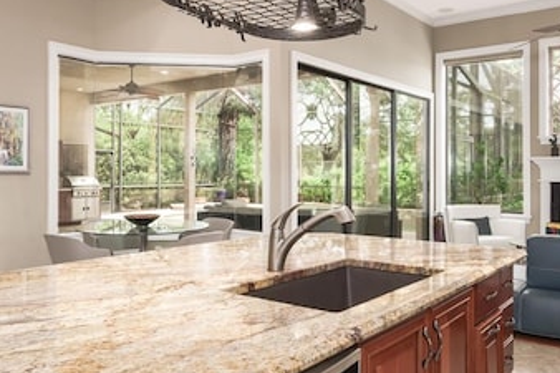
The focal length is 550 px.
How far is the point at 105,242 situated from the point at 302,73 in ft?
7.65

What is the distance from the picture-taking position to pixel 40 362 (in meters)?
1.04

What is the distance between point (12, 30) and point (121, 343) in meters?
3.85

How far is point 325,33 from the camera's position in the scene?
6.54ft

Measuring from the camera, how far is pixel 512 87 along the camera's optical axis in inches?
276

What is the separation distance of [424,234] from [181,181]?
3.68 metres

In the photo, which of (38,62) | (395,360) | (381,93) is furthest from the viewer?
(381,93)

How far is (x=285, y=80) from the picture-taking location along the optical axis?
192 inches

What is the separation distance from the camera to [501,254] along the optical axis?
2488 mm

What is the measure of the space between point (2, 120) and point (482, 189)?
5750mm

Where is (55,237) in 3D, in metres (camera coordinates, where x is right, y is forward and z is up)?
(-1.43, 3.47, -0.32)

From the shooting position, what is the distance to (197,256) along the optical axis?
227cm

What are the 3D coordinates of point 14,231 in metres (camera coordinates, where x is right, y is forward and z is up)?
(-2.10, 4.29, -0.35)

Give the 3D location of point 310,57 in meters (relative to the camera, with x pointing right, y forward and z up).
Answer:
(0.28, 5.05, 1.20)

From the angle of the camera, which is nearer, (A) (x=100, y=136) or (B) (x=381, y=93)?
(A) (x=100, y=136)

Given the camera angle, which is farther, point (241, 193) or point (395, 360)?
point (241, 193)

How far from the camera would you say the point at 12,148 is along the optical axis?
424 centimetres

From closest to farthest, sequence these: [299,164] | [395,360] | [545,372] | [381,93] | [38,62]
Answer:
1. [395,360]
2. [545,372]
3. [38,62]
4. [299,164]
5. [381,93]

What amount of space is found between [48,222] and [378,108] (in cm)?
376

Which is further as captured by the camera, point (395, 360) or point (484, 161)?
point (484, 161)

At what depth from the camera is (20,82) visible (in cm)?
428

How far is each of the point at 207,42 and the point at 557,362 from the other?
368 cm

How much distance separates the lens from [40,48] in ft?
14.5
